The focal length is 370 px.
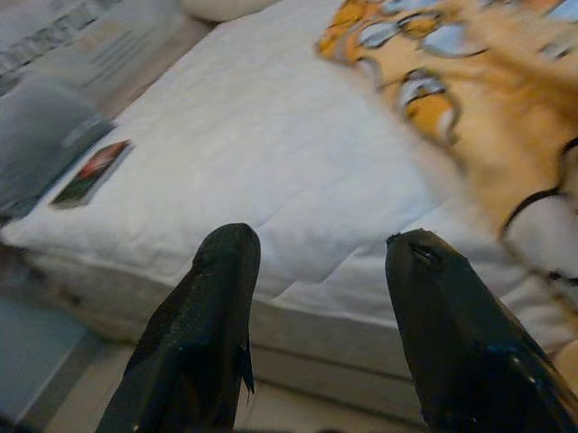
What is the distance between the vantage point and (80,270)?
2.800ft

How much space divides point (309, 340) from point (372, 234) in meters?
0.27

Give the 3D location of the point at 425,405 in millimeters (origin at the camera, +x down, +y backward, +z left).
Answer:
(39, -76, -28)

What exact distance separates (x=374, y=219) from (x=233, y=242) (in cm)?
35.3

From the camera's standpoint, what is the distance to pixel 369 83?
0.58 metres

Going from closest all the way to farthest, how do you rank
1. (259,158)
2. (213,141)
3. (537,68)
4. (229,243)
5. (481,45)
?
(229,243) < (537,68) < (481,45) < (259,158) < (213,141)

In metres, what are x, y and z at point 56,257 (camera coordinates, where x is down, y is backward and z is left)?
(0.092, -0.873, 0.561)

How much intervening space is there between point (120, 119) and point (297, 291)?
0.93 m

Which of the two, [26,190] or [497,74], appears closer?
[497,74]

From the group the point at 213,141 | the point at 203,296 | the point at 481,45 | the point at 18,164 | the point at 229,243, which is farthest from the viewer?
the point at 18,164

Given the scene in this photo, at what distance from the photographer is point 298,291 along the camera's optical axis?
50.3 centimetres

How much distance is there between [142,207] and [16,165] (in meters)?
0.44

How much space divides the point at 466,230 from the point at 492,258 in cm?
3.5

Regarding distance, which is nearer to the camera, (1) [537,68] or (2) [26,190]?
(1) [537,68]

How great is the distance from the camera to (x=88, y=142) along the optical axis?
1039mm

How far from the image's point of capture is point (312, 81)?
0.72 m

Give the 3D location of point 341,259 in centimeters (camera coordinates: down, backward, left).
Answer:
(5.0, -44.8, -6.0)

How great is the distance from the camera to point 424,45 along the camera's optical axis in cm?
49.8

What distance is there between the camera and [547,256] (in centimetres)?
29.8

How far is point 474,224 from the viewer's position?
0.36m

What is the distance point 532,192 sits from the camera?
0.981ft

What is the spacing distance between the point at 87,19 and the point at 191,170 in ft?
2.86

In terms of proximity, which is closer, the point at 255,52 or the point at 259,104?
the point at 259,104
